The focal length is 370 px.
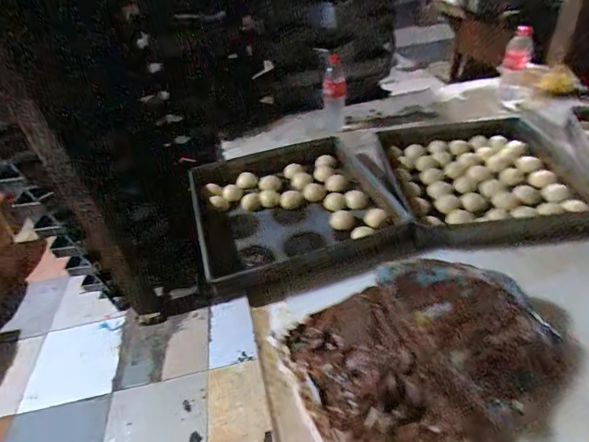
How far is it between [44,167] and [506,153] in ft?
5.191

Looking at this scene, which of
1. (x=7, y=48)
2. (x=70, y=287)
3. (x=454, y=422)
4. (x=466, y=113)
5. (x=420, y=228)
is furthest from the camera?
(x=70, y=287)

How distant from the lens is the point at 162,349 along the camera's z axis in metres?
1.727

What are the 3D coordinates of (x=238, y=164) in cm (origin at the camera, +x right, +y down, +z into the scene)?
(-15.5, -15.6, 102.0)

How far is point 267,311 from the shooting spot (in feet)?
2.163

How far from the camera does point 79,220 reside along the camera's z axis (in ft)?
5.423

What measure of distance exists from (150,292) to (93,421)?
0.615 m

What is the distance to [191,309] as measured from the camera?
6.199ft

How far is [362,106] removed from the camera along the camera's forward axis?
1312 mm

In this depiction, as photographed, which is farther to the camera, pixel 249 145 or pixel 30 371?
pixel 30 371

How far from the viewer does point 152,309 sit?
6.259 ft

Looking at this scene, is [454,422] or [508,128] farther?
[508,128]

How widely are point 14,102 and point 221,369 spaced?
1.264 metres

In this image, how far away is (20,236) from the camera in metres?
2.233

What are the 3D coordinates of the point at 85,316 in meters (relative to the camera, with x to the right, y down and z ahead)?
(-1.105, 0.506, 1.949)

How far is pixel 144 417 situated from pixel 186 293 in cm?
58.5

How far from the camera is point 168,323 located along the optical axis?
1840 mm

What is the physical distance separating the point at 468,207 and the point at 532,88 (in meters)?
0.705

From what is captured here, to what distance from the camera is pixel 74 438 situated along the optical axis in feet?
5.048

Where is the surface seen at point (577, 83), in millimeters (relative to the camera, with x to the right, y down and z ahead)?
(958, -465, 1248)

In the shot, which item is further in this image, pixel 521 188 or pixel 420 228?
pixel 521 188

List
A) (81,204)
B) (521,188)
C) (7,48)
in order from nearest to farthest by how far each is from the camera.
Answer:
1. (521,188)
2. (7,48)
3. (81,204)

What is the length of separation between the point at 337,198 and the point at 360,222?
0.112m
